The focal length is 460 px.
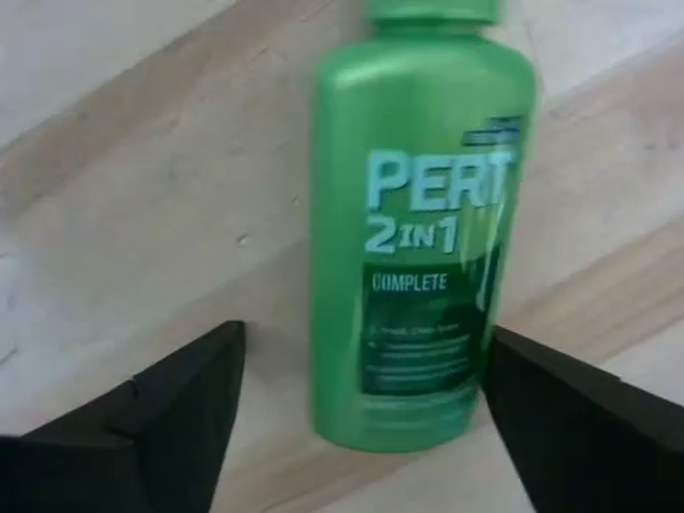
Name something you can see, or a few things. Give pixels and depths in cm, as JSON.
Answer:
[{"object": "green bottle", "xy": [419, 227], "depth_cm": 7.8}]

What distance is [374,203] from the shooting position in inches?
3.00

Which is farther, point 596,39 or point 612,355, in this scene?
point 612,355

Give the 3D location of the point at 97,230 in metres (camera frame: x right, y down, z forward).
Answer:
(-0.051, -0.005, 0.093)

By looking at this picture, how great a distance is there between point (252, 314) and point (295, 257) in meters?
0.018

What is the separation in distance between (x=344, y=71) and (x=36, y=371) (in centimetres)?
9.6

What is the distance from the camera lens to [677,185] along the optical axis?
11.7cm

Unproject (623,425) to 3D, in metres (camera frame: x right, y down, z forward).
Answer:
(0.038, 0.023, 0.063)

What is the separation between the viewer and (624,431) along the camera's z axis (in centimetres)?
6.3

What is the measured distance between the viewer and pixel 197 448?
0.250 ft

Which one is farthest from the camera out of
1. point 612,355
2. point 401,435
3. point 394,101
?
point 612,355

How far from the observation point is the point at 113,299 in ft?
0.328

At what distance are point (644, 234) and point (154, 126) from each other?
0.393ft

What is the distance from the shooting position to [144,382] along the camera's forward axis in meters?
0.072

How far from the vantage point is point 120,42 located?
80 mm

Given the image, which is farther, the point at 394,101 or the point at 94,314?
the point at 94,314

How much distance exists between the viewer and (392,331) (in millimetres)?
85
